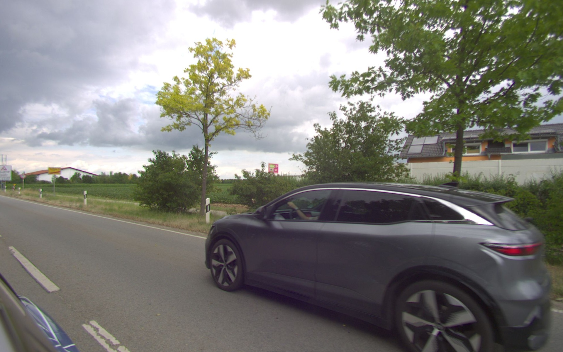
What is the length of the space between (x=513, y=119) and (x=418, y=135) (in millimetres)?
1700

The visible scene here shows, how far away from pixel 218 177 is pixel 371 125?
24.2 ft

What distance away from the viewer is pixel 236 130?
1213 centimetres

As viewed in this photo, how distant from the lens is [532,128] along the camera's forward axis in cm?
551

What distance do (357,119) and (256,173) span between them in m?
3.94

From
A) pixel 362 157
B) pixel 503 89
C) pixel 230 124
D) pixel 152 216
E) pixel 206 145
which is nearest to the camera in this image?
pixel 503 89

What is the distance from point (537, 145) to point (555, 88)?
2459cm

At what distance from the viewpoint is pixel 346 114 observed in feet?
30.0

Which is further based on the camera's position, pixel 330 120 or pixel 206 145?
pixel 206 145

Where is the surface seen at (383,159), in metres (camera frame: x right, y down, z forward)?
(2.64, -0.37, 7.26)

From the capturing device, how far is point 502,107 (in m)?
5.09

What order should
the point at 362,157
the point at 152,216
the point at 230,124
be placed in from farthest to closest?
the point at 230,124, the point at 152,216, the point at 362,157

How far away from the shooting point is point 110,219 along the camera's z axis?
13.0 m

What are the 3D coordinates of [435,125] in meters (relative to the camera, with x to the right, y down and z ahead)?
(3.11, -0.94, 5.75)

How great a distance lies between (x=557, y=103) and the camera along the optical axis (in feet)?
18.7

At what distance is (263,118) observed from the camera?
1334 centimetres

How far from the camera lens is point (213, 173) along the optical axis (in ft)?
46.1

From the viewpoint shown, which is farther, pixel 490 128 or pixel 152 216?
pixel 152 216

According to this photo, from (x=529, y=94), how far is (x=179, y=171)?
11925 millimetres

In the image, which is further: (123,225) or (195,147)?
(195,147)

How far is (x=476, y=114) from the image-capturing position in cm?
566

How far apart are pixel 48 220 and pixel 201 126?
7.64m

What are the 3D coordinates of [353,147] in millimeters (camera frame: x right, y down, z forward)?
(2240, -783, 8538)
